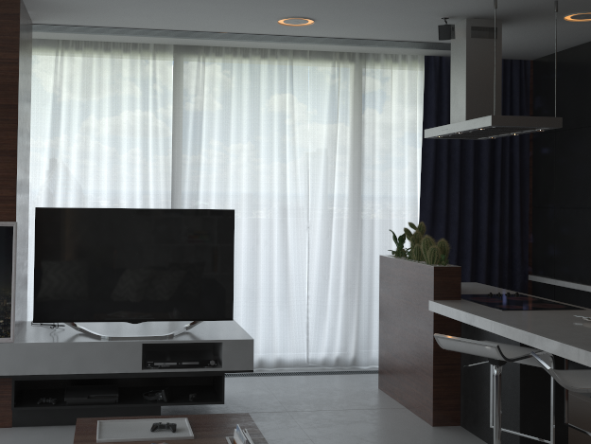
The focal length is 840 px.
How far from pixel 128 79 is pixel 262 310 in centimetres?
212

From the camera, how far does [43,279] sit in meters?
5.04

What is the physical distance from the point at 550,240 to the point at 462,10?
2343mm

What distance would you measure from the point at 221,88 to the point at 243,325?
1894mm

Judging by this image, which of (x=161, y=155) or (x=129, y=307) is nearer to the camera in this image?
(x=129, y=307)

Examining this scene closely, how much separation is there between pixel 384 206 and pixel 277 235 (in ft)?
2.99

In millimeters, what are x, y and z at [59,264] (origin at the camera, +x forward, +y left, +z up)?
(5061, 1446, -260)

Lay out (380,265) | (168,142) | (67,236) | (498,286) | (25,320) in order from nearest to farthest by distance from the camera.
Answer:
1. (67,236)
2. (25,320)
3. (380,265)
4. (168,142)
5. (498,286)

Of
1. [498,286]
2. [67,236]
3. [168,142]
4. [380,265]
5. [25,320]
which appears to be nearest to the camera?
[67,236]

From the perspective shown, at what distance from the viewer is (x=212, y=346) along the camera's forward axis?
5542mm

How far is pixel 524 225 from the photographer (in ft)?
23.4

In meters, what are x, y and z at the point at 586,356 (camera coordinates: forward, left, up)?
(3.48, -1.18, -0.54)

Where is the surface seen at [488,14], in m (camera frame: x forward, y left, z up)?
(5.34, -1.23, 1.32)

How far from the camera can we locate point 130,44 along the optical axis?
6.46 metres

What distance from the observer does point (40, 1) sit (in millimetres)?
4987

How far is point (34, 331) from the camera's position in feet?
17.2

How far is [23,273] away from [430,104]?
3.52 metres

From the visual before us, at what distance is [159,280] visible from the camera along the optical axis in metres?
5.20

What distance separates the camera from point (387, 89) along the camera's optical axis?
6839mm

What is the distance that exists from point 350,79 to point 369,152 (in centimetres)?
62

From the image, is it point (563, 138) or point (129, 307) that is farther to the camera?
point (563, 138)

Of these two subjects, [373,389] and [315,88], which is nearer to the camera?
[373,389]

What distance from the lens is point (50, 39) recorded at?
6.31 metres
